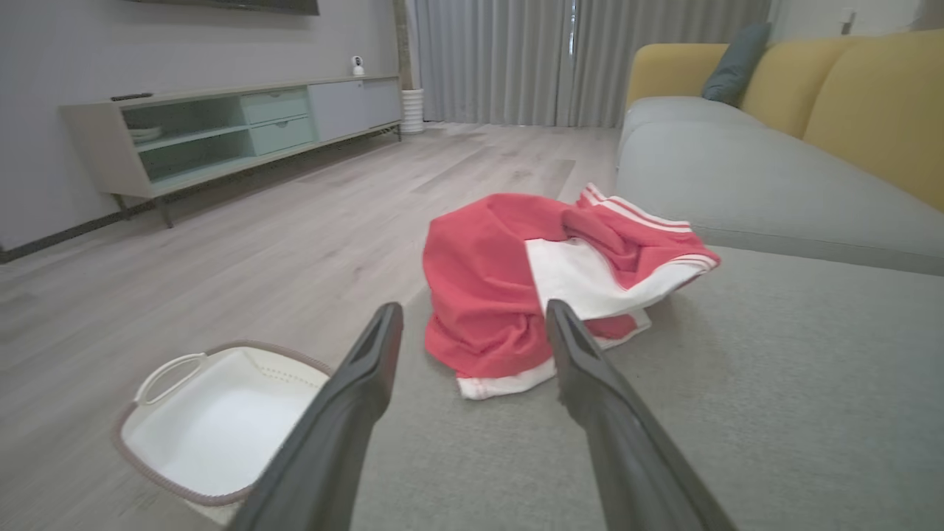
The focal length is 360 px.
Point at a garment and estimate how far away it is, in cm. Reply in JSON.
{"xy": [522, 249], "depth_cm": 27.2}
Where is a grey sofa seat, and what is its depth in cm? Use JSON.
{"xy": [771, 198], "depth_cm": 60.7}
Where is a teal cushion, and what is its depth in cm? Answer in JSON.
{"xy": [729, 80], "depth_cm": 191.5}
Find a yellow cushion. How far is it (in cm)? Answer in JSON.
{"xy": [860, 108], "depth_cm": 96.0}
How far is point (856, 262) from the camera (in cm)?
51.6
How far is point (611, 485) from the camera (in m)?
0.07
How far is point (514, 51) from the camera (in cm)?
335.8
